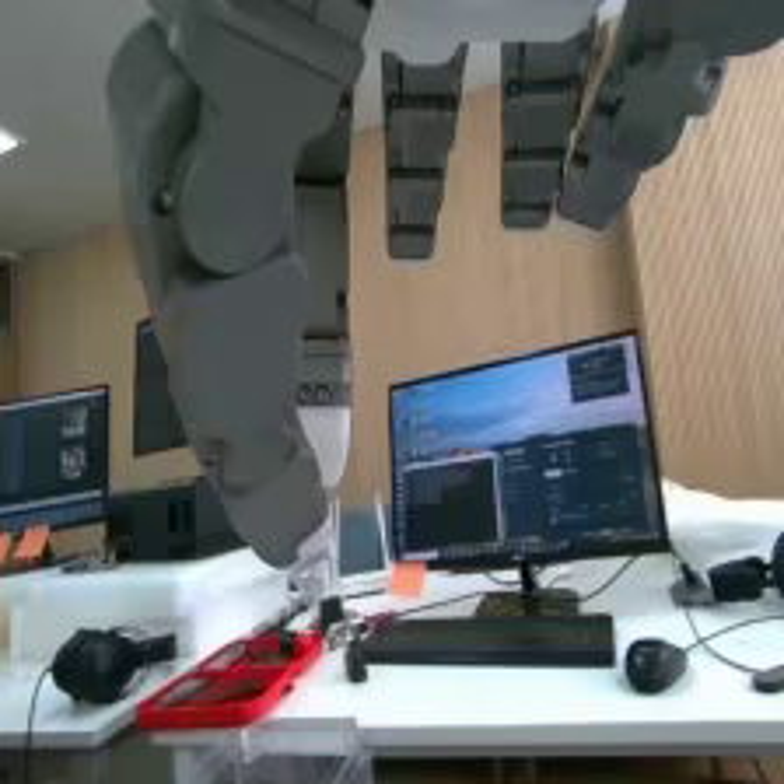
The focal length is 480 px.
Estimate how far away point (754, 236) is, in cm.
222.7
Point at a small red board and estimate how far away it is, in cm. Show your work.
Position in the image: (243, 680)
Endpoints: (168, 730), (315, 636)
Apparent size = √((315 - 168)² + (730 - 636)²) = 174 px
Physical size ≈ 27.1 cm
Depth = focal length × physical size / apparent size = 480 × 27.1 / 174 = 74.8 cm
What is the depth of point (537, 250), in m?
2.642
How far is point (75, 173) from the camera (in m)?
2.957
